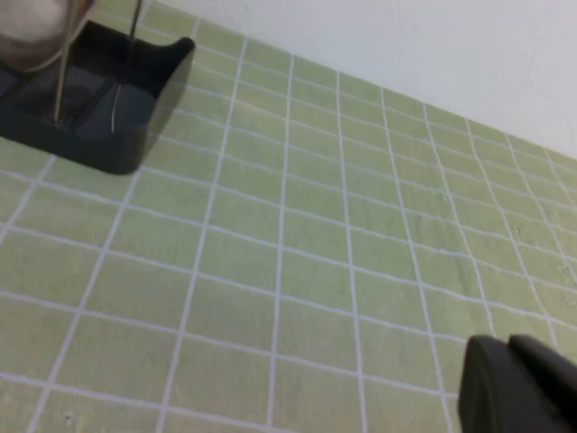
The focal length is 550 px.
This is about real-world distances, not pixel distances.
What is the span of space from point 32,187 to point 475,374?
0.912 ft

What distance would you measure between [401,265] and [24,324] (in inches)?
9.49

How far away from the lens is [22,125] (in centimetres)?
32.4

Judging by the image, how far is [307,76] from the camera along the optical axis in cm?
54.4

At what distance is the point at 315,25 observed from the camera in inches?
21.59

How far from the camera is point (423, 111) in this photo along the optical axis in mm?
580

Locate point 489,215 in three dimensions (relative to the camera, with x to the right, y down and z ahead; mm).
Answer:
(177, -12, 479)

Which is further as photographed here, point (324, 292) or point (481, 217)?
point (481, 217)

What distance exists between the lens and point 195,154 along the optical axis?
38.8cm

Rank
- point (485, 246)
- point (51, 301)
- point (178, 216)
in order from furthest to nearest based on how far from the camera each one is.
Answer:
point (485, 246), point (178, 216), point (51, 301)

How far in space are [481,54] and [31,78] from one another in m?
0.422

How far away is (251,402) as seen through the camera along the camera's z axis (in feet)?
0.875

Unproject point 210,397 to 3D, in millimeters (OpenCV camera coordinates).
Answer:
(-36, 80, 261)

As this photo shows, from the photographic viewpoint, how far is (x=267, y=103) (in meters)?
0.478

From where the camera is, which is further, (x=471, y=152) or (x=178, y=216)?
(x=471, y=152)

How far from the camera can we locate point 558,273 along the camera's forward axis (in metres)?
0.454

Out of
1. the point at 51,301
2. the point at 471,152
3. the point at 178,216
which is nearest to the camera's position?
the point at 51,301

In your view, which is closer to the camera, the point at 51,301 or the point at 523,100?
the point at 51,301

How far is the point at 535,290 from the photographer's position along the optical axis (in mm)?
425

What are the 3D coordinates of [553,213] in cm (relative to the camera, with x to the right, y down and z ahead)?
(25.3, -1.4, 52.5)

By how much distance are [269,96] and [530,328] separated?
0.933 ft

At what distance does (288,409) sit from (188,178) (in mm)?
171

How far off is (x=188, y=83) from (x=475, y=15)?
0.290 m
